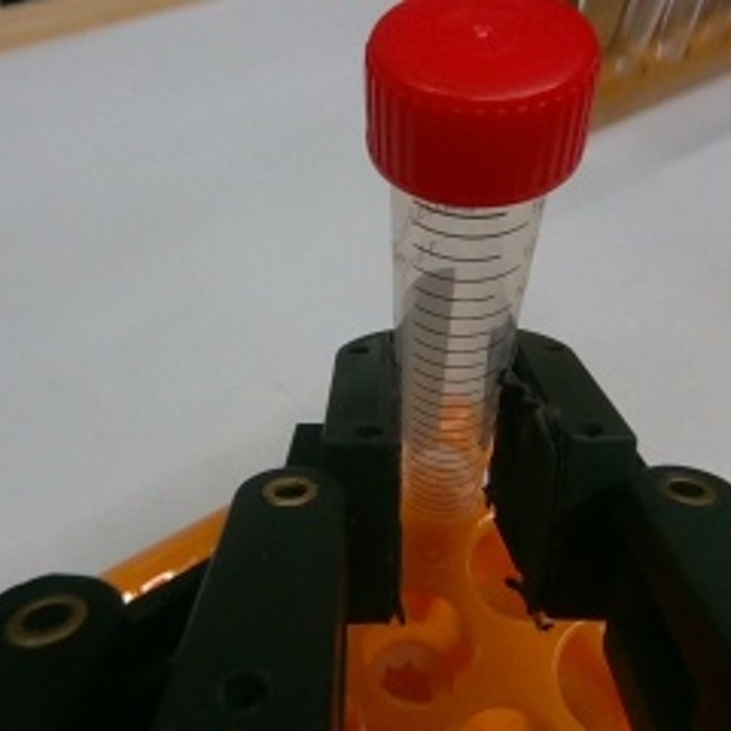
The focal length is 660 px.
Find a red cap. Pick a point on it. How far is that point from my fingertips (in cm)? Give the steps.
Where the fingertips would meet: at (447, 405), depth ≈ 11.2 cm
Red cap: at (479, 65), depth ≈ 6.0 cm
Forward = object depth - fingertip depth = 6.0 - 11.2 = -5.2 cm
Right of the fingertips ≈ -0.2 cm
Down from the fingertips ≈ -3.4 cm
Total distance = √(forward² + right² + down²) = √((-5.2)² + (-0.2)² + (-3.4)²) = 6.2 cm
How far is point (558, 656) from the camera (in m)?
0.11
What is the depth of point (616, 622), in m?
0.08
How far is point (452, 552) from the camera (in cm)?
9.9
